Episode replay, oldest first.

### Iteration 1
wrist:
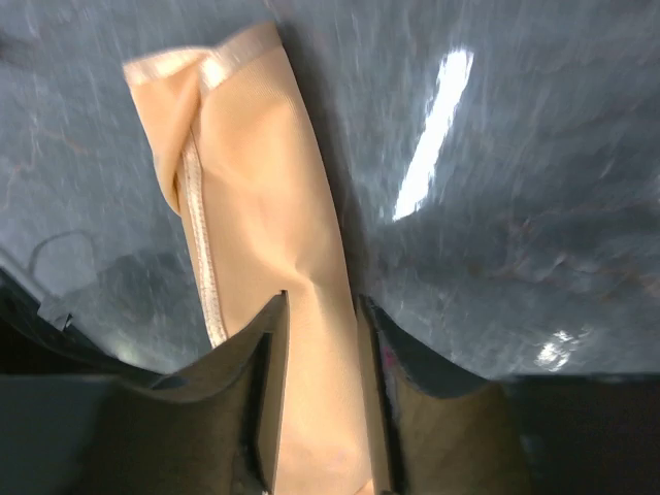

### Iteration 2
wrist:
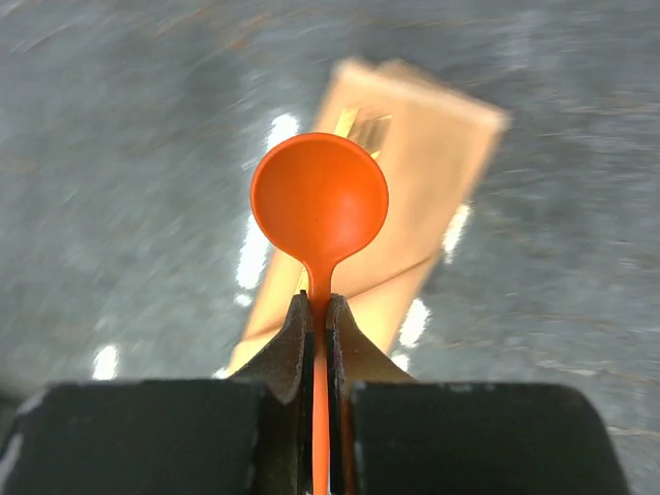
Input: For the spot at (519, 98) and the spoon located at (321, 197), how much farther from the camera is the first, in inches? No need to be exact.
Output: 3 inches
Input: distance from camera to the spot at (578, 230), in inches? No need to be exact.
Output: 9 inches
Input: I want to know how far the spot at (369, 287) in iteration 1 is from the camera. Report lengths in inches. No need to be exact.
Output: 6 inches
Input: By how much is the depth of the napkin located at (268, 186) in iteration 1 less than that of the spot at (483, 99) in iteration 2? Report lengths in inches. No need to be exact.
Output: 2 inches
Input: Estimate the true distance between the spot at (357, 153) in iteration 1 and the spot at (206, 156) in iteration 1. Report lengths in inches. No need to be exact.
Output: 3 inches
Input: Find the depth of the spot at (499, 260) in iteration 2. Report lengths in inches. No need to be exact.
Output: 9 inches
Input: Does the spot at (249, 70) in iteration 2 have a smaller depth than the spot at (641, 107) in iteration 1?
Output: No
